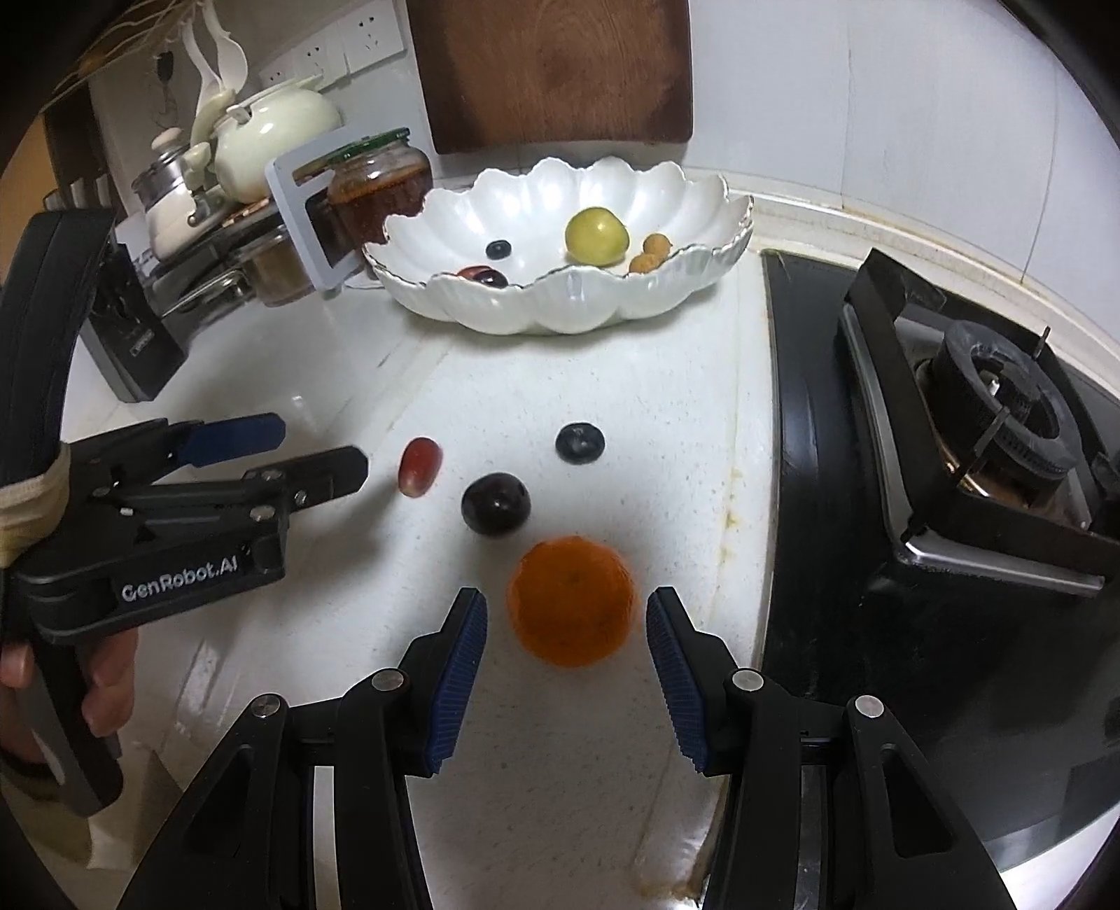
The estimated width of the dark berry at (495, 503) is 2.9 cm.
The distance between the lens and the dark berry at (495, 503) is 17.0 cm.
